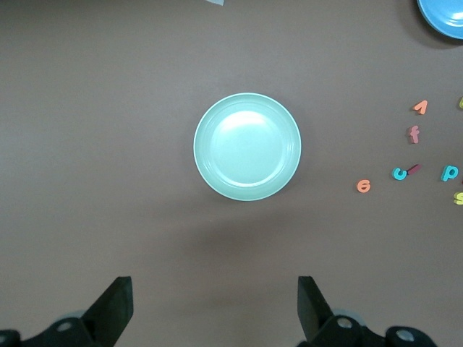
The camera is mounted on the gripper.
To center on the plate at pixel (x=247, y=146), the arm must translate right.
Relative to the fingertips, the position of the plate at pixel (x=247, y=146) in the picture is higher.
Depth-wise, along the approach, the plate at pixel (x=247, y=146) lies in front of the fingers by 37.4 centimetres.
